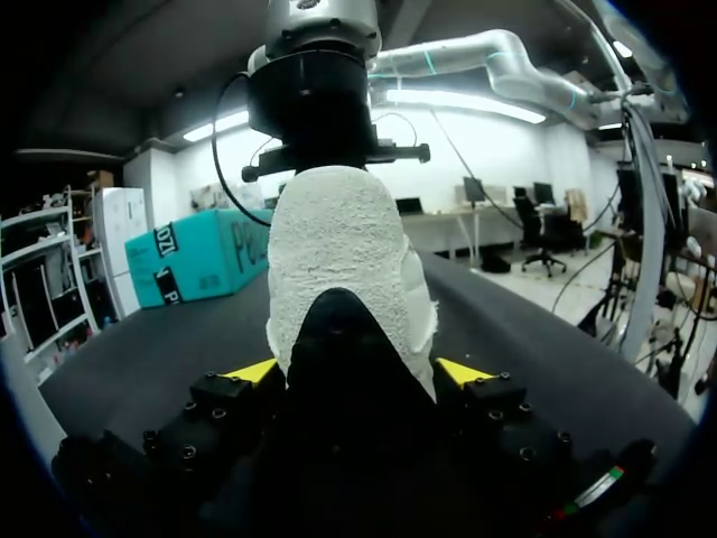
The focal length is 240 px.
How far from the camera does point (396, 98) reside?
101.53 inches

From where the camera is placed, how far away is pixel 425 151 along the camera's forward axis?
0.159 metres

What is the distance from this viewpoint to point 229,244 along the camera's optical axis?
389 millimetres

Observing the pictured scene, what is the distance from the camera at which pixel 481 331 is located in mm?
177

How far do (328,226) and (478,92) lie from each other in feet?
12.840

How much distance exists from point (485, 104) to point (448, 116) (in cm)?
68.9

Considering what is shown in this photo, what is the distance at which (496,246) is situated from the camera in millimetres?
3552

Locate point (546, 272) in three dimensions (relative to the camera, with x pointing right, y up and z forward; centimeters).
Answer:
(228.8, 2.6, 223.7)

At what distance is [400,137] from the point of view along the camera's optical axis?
9.551 feet

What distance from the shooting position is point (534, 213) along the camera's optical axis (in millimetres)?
2470

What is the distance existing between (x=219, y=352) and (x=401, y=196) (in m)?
3.206

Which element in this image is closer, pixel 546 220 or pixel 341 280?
pixel 341 280

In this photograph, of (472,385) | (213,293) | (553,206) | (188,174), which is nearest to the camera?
(472,385)

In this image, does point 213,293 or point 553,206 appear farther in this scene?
point 553,206

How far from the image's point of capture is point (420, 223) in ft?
10.819

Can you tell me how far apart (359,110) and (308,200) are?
0.265 ft

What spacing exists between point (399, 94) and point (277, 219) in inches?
135.37

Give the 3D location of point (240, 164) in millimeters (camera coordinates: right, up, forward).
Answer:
(-1718, 1601, 2842)

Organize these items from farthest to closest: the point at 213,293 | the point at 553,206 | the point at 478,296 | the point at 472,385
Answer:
the point at 553,206
the point at 213,293
the point at 478,296
the point at 472,385

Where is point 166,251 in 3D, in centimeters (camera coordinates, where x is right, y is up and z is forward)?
(-37.3, 4.5, 34.4)

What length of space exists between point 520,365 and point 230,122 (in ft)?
11.837

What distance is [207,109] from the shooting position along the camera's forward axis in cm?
213.4

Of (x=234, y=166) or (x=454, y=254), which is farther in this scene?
(x=454, y=254)
